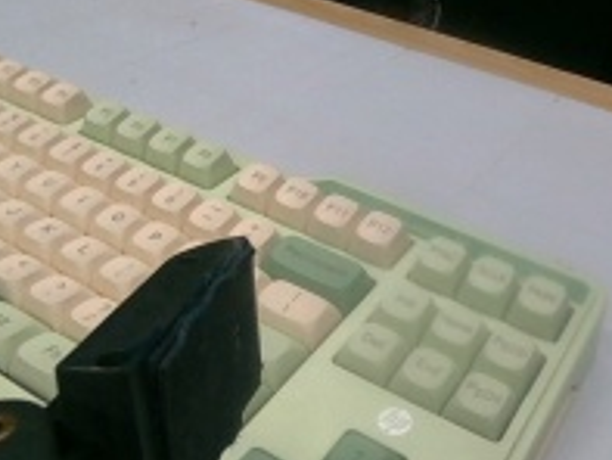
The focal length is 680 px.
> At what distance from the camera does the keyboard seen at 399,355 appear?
21.0 centimeters.
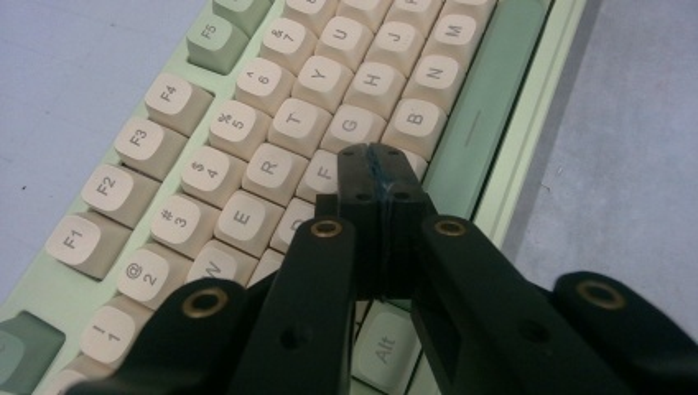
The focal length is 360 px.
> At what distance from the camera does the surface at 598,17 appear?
15.2 centimeters.
